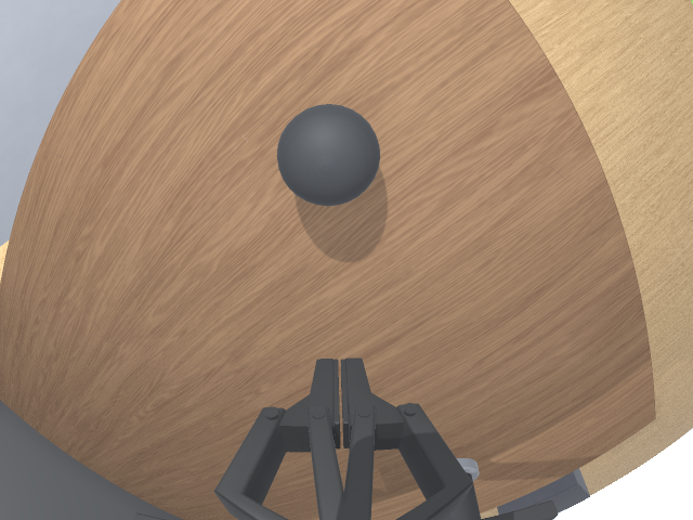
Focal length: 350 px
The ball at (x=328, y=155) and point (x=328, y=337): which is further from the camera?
Point (x=328, y=337)
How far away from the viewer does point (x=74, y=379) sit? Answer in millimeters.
407 millimeters
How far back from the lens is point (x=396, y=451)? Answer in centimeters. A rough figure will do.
45 centimeters
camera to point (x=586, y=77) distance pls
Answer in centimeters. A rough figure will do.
83 centimeters
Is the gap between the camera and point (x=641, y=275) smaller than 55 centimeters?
No
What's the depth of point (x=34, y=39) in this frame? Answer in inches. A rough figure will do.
13 inches
